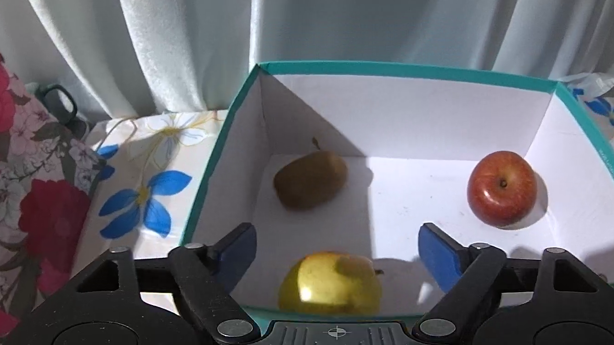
> Where is the red apple at (501,185) relative to the brown kiwi at (312,179) in the image, left or right?
right
> The brown kiwi at (312,179) wider than 60 mm? Yes or no?
no
